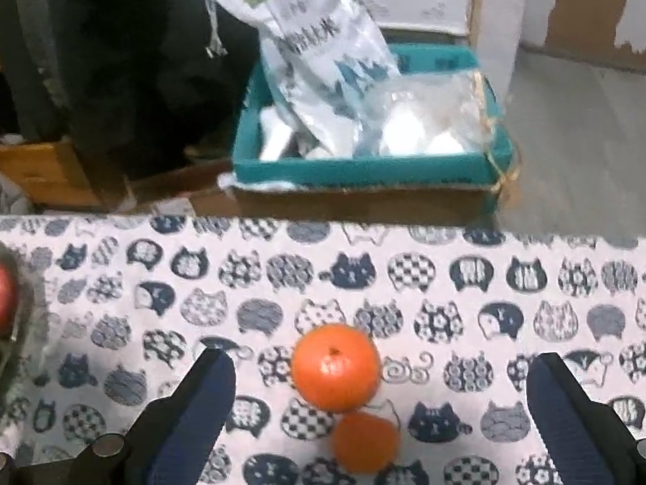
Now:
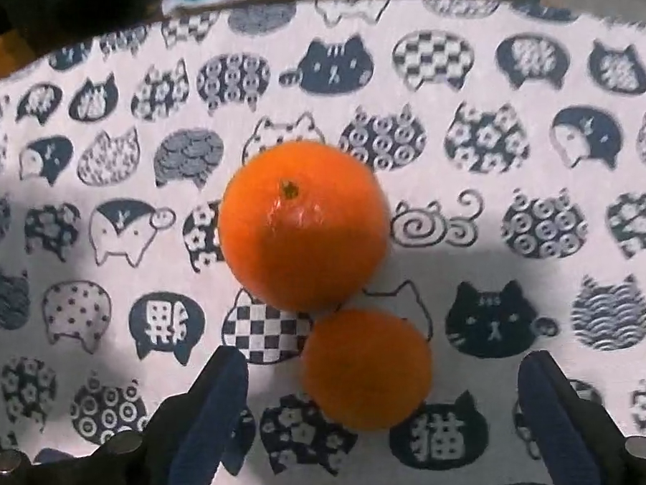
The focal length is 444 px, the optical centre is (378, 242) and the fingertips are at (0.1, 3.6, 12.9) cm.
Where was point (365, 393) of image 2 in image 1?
[362, 456]
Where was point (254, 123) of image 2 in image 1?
[302, 301]
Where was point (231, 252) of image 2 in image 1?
[298, 379]
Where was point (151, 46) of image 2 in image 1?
[232, 236]
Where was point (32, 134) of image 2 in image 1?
[142, 277]
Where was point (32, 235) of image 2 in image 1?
[149, 348]
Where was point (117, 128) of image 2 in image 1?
[209, 288]
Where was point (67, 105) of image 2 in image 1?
[168, 262]
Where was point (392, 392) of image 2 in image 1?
[377, 457]
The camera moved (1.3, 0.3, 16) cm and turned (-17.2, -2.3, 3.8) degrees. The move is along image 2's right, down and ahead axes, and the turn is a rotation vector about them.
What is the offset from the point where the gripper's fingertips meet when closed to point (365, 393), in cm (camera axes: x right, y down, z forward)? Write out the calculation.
Match in image 1: (362, 456)
Lens distortion: too large to triangulate
Depth by eye ≈ 13.8 cm
Right of the camera ≈ -0.4 cm
Down from the camera ≈ 4.9 cm
Offset = (right, down, depth) - fingertips = (-0.4, 4.9, 13.8) - (0.1, 3.6, 12.9) = (-0.5, 1.3, 0.9) cm
If I closed now, would that point be between the fingertips? maybe
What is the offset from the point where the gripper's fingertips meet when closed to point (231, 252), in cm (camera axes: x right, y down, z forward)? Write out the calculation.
Match in image 1: (298, 379)
Lens distortion: small
With the camera's turn undone = (298, 379) rotated by (17.2, 2.3, -3.8) degrees = (324, 245)
Shift in x = 324 - 231 = 93 px
Pixels from centre = 324 - 378 = -54 px
Depth = (focal length × move right - pixels from centre × move ahead) / shift = (444 × 1.3 - (-54) × 16) / 93 = (577.2 - (-864)) / 93 = 1441.2 / 93 = 15.5 cm
Right of the camera ≈ -5.4 cm
Down from the camera ≈ 0.3 cm
Offset = (right, down, depth) - fingertips = (-5.4, 0.3, 15.5) - (0.1, 3.6, 12.9) = (-5.5, -3.3, 2.6) cm
If I closed now, would that point be between the fingertips? no
